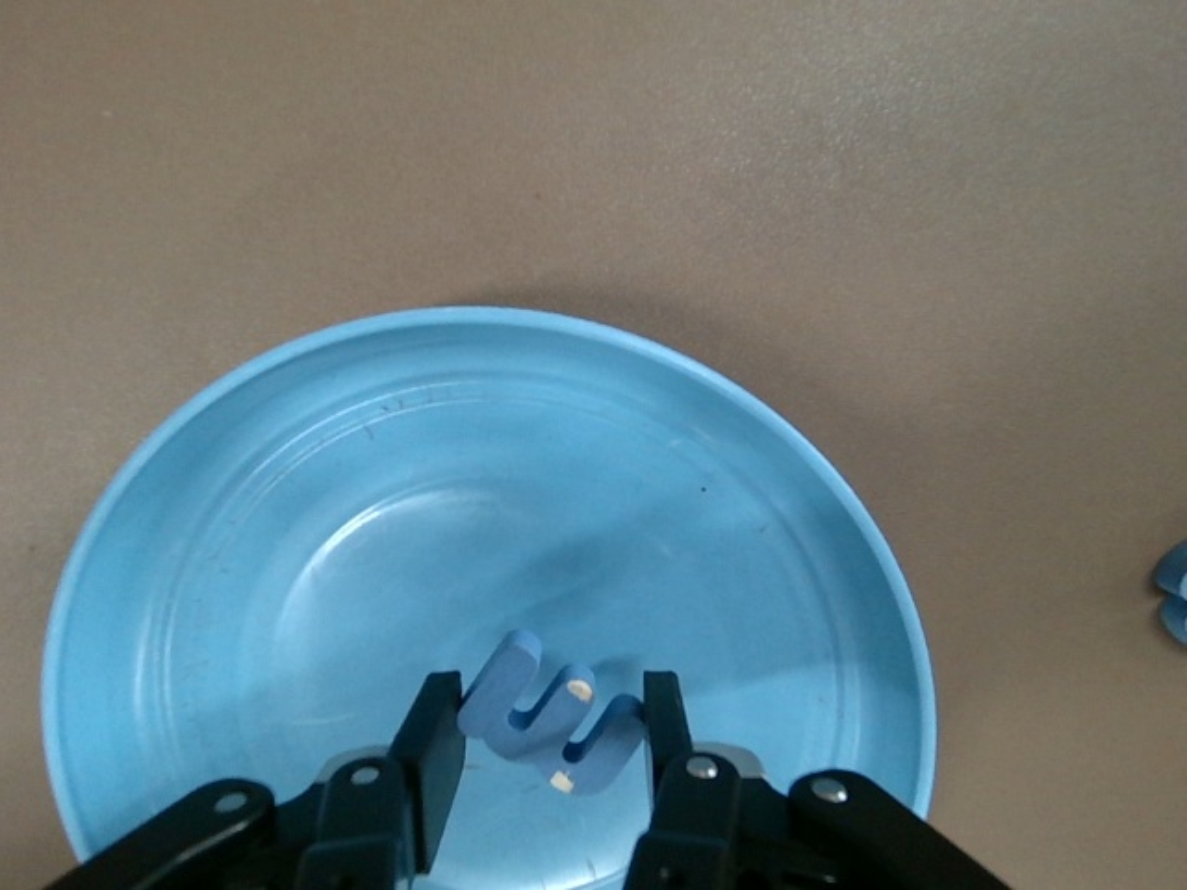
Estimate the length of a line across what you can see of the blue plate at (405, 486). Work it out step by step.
True size ≈ 17.5 cm
Edges: (57, 592), (887, 550)
Apparent size = sqrt((887 - 57)^2 + (592 - 550)^2) = 831 px
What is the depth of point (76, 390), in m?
0.172
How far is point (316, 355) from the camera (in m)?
0.143
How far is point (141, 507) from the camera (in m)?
0.154
